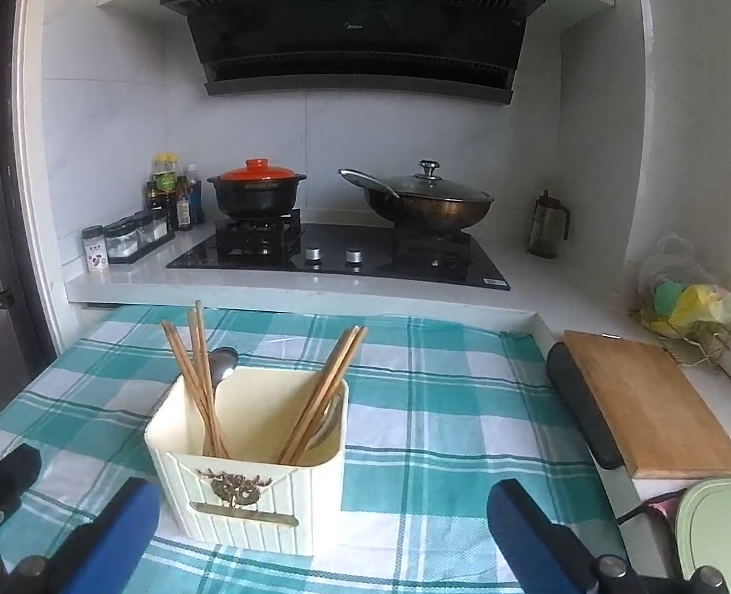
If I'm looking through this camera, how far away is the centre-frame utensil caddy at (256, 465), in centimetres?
around 26.1 cm
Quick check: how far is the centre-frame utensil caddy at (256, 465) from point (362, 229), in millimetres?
around 974 mm
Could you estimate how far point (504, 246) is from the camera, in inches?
around 45.1 in
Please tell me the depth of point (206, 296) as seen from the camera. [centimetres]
around 75.2 cm
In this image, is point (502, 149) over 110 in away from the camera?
no
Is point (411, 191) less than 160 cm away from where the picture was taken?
yes
